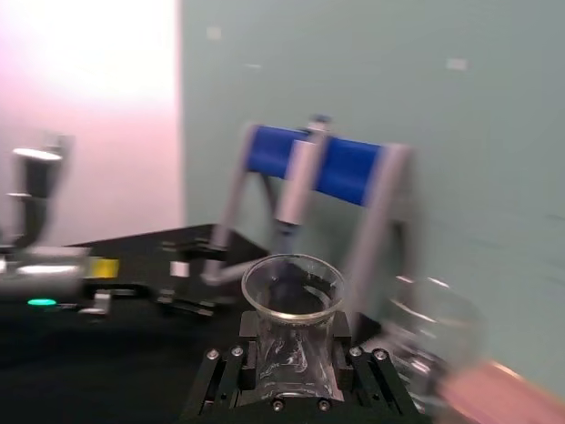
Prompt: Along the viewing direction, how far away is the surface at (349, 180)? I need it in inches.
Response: 16.1 inches.

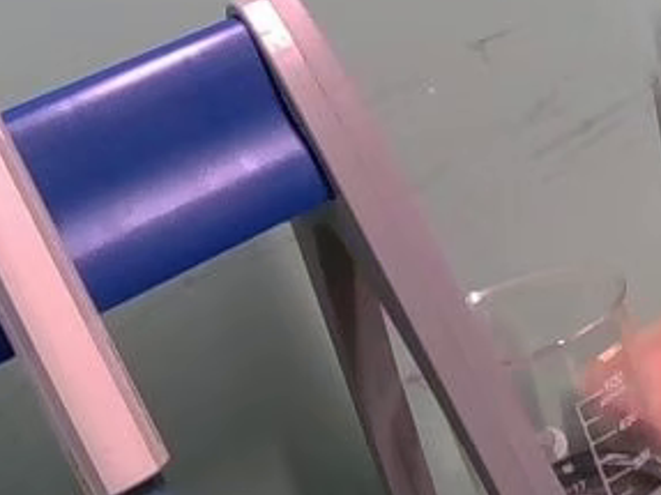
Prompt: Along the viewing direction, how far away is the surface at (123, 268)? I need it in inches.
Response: 10.2 inches.

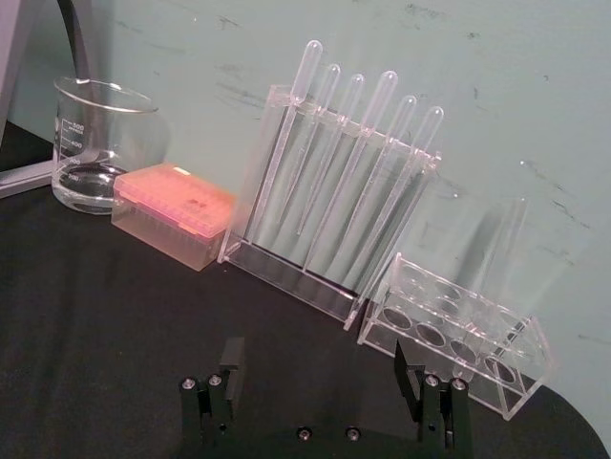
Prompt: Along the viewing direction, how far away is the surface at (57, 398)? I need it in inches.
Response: 8.8 inches.

